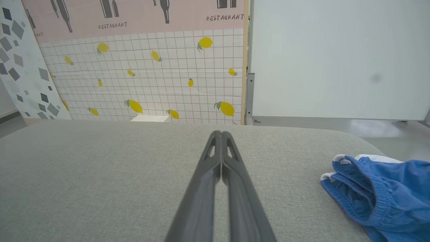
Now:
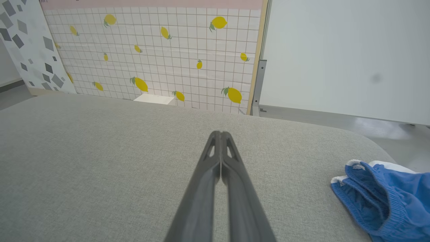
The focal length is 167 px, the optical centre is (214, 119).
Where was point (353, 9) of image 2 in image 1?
[328, 20]
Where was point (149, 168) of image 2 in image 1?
[143, 182]
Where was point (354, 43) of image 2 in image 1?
[335, 50]
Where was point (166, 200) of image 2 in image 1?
[159, 211]
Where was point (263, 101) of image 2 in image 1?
[256, 112]
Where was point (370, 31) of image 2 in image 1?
[347, 38]
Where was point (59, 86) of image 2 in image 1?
[55, 114]
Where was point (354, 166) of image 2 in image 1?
[341, 161]
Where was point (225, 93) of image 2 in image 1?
[218, 107]
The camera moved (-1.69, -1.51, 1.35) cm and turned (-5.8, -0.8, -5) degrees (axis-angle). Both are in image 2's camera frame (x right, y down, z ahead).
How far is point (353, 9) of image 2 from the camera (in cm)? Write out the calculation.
Same point in image 1: (328, 20)
Lens distortion: too large to triangulate
Estimated depth ≈ 75.1 cm
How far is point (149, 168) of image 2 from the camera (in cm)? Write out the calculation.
Same point in image 1: (143, 182)
Lens distortion: small
Without the rotation = (143, 182) rotated by (5.8, 0.8, 5) degrees = (144, 157)
Parallax in y = 157 − 168 = -11 px
Pixels from centre = 157 − 119 = 38 px
Depth = (focal length × move down − pixels from centre × move ahead) / parallax = (167 × (-1.51) − 38 × 1.35) / (-11) = (-252.17 − 51.3) / (-11) = -303.47 / (-11) = 27.6 cm
